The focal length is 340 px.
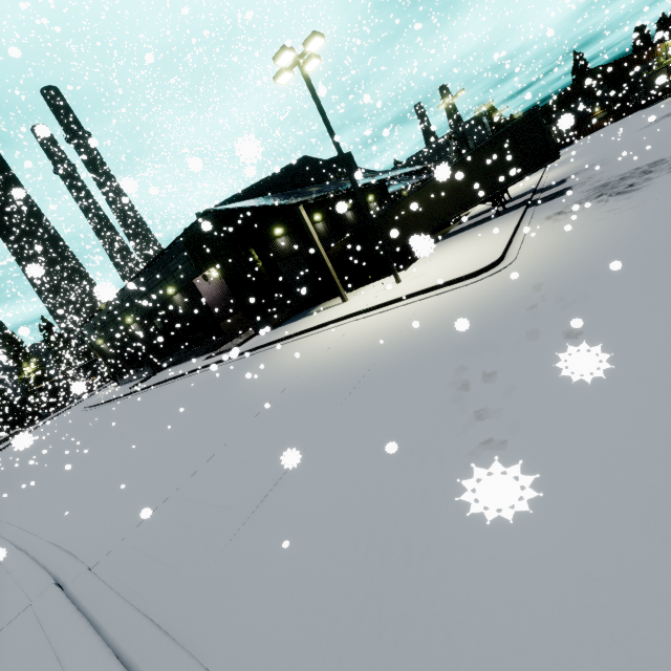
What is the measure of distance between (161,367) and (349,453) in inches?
1247

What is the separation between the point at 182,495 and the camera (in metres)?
6.84

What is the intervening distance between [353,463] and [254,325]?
18.2m

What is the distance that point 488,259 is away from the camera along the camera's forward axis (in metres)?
11.5

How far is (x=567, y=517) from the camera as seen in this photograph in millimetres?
2930

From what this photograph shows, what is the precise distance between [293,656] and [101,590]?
12.9 ft

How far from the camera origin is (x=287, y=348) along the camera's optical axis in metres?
15.1

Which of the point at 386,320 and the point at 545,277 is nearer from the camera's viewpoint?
the point at 545,277

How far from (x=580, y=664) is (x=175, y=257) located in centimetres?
2589

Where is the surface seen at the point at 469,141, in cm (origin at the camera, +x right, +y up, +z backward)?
(2737, 3982, -6869)

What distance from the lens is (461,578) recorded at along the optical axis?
2.90 metres

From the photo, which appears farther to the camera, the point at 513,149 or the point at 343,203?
the point at 513,149

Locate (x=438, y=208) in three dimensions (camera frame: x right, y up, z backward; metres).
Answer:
(6.40, 7.90, -20.80)

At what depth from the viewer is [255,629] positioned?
11.0ft

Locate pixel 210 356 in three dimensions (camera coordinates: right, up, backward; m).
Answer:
(-8.58, -1.47, -22.97)

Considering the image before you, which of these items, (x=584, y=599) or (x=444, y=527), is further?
(x=444, y=527)

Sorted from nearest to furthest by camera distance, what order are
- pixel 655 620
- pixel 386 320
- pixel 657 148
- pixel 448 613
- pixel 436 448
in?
1. pixel 655 620
2. pixel 448 613
3. pixel 436 448
4. pixel 386 320
5. pixel 657 148

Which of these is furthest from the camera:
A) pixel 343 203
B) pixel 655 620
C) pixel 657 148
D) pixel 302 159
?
pixel 302 159

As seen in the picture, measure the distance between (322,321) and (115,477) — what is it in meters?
9.45

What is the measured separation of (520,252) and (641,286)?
606 centimetres

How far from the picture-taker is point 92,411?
101ft

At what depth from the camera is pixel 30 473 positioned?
1720 centimetres

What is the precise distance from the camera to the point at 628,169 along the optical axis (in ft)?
51.3
